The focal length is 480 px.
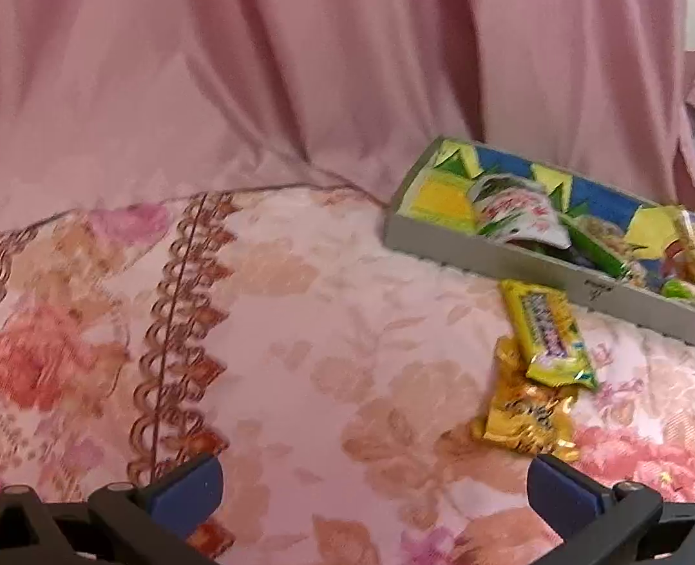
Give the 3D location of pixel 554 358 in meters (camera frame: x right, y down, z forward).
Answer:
(0.136, 0.048, 0.291)

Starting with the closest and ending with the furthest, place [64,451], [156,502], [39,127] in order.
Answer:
[156,502]
[64,451]
[39,127]

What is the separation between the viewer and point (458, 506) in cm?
20.7

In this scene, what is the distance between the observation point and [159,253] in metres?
0.35

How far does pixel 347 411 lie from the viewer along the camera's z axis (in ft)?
0.82

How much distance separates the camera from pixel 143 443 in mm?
210

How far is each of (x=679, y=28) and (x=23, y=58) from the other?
751mm

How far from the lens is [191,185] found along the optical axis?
438mm

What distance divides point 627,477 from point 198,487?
242 millimetres

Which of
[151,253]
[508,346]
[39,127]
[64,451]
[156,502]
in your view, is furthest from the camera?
[39,127]

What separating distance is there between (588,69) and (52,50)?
623 mm

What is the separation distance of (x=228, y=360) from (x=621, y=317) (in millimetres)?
315

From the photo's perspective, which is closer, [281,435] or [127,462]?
[127,462]

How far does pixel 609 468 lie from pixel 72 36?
2.064ft

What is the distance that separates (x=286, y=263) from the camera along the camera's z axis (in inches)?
14.29

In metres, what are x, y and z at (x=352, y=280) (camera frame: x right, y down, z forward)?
(0.004, -0.001, 0.358)

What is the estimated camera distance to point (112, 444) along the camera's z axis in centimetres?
20.3

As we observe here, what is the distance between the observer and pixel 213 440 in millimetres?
220

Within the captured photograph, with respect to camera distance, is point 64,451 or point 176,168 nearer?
point 64,451

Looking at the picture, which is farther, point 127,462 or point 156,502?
point 127,462

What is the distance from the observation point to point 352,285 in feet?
1.16

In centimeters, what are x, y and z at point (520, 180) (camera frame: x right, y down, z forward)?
(18.4, -11.4, 48.3)

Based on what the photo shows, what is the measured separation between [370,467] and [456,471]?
4.5cm
